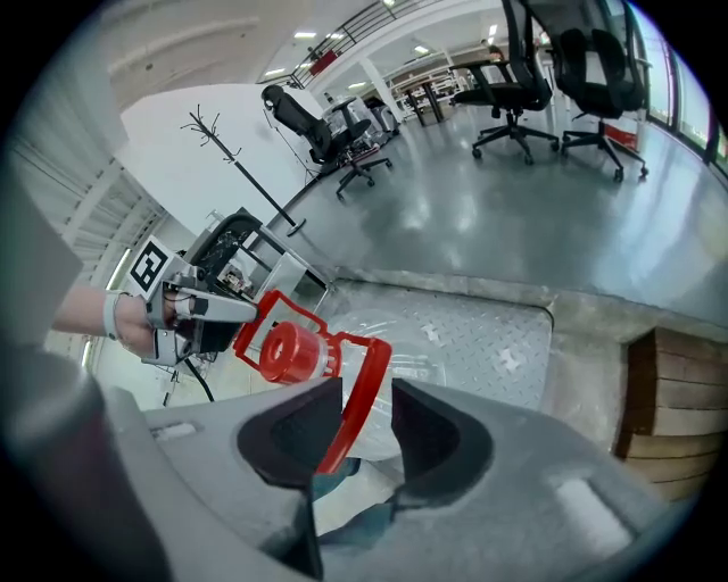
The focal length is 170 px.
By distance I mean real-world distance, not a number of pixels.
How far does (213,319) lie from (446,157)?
1.632 m

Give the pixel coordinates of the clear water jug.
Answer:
(396, 346)

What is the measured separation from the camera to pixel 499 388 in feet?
1.282

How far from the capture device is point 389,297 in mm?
774

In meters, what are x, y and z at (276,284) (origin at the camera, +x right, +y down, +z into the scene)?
(-0.415, -0.037, 0.740)

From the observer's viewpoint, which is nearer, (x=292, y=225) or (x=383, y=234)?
(x=383, y=234)

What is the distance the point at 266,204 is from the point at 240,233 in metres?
2.333

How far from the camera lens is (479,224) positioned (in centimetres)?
60.3

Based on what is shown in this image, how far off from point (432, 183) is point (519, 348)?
3.316 feet

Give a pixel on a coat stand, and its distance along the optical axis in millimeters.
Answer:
(233, 158), 1143 millimeters

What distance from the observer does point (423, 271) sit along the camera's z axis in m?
0.627

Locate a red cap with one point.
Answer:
(289, 352)

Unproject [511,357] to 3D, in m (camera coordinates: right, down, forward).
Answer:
(0.440, 0.198, 0.416)

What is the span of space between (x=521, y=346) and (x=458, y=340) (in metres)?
0.204

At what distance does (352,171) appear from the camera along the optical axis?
1.515 m

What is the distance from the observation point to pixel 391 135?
2.508m

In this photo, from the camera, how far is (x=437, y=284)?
63.2 cm

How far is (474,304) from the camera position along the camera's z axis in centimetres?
56.0

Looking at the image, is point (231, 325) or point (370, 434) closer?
point (231, 325)

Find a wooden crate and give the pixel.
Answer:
(670, 408)

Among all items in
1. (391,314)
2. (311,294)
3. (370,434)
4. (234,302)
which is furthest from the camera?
(311,294)
